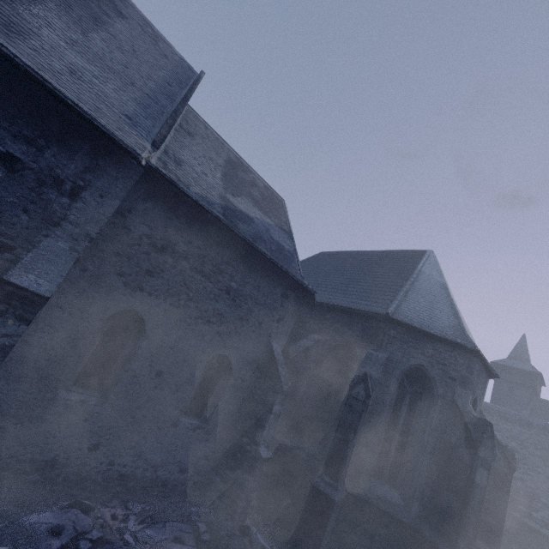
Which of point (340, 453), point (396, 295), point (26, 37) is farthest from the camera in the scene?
point (396, 295)

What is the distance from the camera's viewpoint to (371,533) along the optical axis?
7.26m

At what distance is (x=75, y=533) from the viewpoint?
4.79 meters

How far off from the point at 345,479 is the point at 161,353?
6.16 m

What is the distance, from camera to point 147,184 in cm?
664

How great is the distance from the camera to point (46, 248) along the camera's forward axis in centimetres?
489

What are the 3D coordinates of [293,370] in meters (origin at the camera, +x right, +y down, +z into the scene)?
(0.70, 3.47, 9.95)

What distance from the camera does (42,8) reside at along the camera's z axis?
591 centimetres

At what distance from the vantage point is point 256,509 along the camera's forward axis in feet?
28.2

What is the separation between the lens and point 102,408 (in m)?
6.27

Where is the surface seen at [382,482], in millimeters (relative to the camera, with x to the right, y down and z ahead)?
(3193, 6169, 8141)

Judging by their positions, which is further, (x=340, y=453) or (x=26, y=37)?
(x=340, y=453)

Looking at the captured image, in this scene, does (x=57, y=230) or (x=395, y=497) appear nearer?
(x=57, y=230)

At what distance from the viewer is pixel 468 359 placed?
8734 millimetres

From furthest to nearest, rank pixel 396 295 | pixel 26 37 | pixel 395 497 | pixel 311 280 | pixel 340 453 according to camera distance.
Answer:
pixel 311 280
pixel 396 295
pixel 395 497
pixel 340 453
pixel 26 37

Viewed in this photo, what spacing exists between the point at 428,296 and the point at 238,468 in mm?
8743

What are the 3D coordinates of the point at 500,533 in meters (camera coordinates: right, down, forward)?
(6.98, 8.01, 8.48)

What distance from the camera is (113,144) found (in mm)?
5871

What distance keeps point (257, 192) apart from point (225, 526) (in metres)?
10.6

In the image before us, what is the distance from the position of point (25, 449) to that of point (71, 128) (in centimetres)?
646

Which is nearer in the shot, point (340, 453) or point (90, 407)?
point (90, 407)

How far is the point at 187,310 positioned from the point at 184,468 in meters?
4.38

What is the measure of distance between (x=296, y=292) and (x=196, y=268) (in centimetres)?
392
